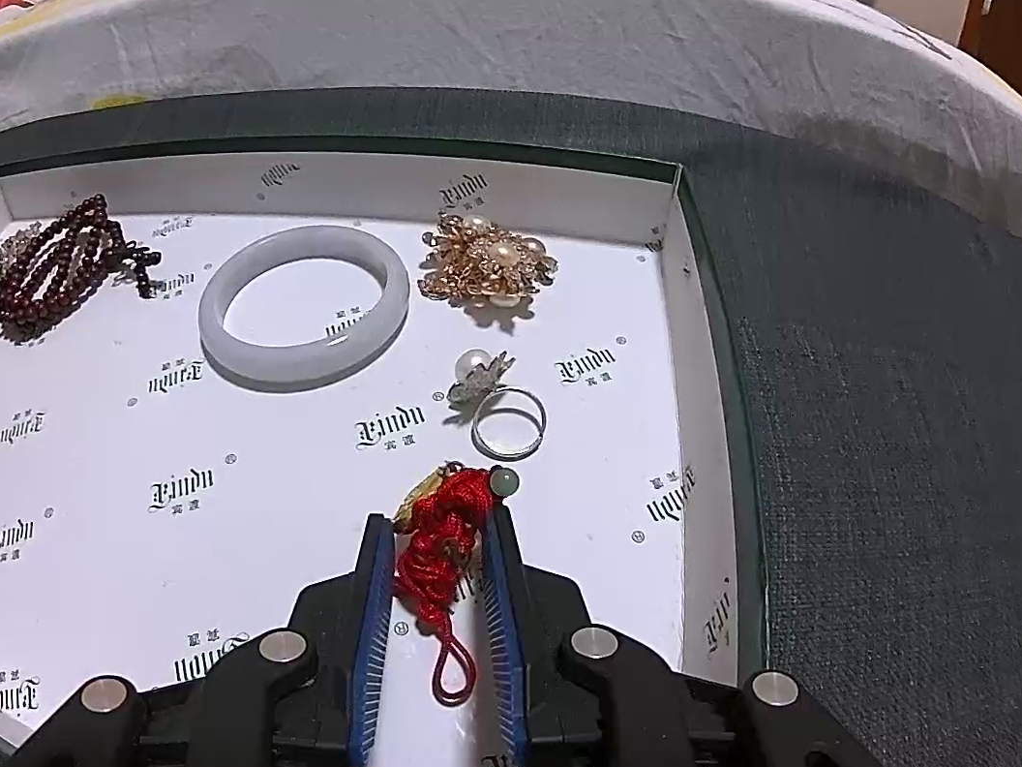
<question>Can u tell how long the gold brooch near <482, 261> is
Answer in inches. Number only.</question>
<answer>1.6</answer>
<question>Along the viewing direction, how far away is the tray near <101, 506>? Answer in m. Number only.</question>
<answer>0.142</answer>
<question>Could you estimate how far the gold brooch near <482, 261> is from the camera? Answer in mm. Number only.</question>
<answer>179</answer>
